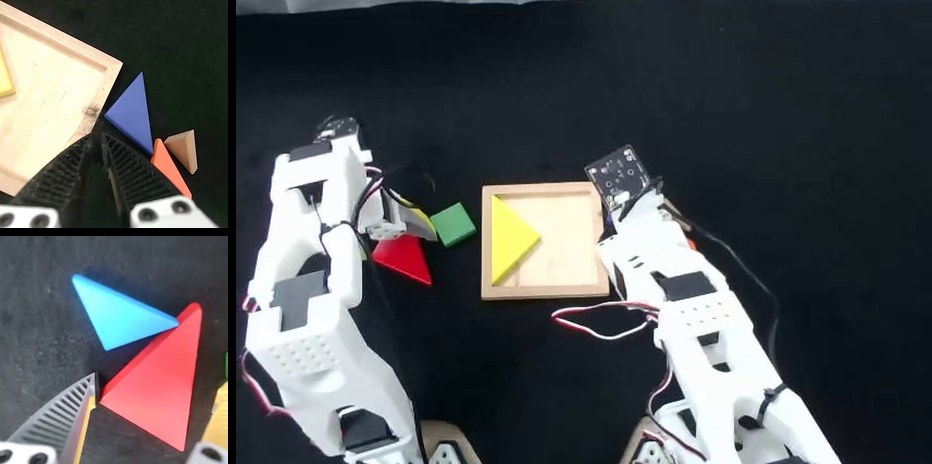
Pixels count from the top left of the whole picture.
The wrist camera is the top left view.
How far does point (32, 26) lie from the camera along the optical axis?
16.9 centimetres

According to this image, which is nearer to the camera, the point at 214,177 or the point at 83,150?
the point at 83,150

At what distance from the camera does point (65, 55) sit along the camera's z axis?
0.174 meters

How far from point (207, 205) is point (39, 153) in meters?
0.136

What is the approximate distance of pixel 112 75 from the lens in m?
0.172

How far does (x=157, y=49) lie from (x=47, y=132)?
0.383ft

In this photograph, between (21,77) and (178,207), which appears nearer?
(178,207)

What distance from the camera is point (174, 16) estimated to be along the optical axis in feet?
0.660

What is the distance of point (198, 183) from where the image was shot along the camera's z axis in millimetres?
175

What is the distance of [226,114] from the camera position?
0.192 m

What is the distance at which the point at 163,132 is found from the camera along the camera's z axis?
178 millimetres

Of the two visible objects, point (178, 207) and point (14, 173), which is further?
point (14, 173)

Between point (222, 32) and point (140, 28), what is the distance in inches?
3.24

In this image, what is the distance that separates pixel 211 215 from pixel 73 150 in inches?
5.06

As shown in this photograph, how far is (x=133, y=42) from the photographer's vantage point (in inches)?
7.41

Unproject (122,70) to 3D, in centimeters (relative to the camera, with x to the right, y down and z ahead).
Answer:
(0.7, -3.7, 18.1)

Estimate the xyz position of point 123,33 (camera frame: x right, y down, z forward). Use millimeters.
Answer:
(8, -71, 188)

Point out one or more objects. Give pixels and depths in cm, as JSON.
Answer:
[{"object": "dark blue triangle", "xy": [131, 114], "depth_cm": 16.5}, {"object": "small tan triangle", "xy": [184, 149], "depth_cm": 15.5}]
